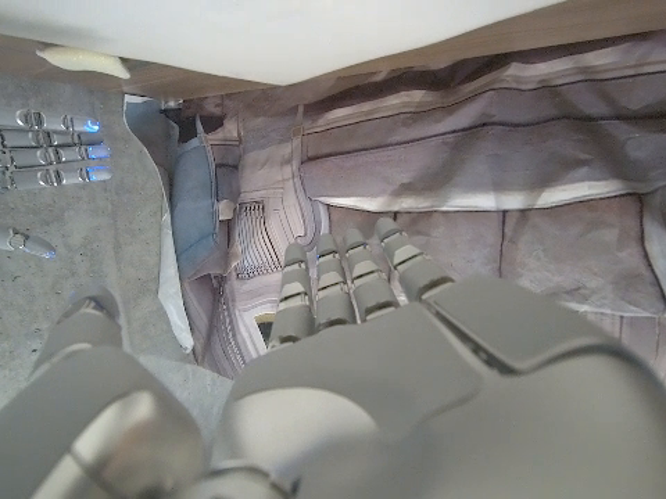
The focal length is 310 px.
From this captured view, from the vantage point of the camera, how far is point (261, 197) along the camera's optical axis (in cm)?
71.7

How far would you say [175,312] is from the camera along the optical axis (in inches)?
41.88

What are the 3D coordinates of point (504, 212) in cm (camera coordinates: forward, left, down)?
(53.9, -27.6, -5.4)

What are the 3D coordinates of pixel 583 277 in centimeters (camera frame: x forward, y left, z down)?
(49.7, -36.7, 4.0)

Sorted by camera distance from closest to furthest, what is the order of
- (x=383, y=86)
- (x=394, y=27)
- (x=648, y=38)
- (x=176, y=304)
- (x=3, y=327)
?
(x=394, y=27), (x=648, y=38), (x=383, y=86), (x=3, y=327), (x=176, y=304)

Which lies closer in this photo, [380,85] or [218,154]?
[380,85]

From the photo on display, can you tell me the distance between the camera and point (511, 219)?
0.54m

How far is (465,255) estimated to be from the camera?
549mm

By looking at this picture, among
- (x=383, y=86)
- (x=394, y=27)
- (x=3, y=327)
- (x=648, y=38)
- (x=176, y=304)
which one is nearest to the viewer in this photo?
(x=394, y=27)

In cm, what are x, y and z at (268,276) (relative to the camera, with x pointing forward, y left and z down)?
(80.9, 17.4, 6.7)

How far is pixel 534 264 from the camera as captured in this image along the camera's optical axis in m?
0.52

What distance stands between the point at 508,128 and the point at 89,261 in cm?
103.8

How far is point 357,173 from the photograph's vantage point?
0.62 m

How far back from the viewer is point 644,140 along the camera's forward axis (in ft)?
1.43

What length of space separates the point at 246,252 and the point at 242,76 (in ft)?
1.23

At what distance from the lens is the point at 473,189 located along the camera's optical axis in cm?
53.0

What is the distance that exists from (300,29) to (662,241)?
0.51 metres

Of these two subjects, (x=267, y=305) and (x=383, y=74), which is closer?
(x=383, y=74)

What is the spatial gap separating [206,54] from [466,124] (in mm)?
416

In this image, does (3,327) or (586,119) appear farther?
(3,327)

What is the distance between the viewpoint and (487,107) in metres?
0.52

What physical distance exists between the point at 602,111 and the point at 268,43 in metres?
0.46

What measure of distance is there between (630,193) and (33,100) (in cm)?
114.1
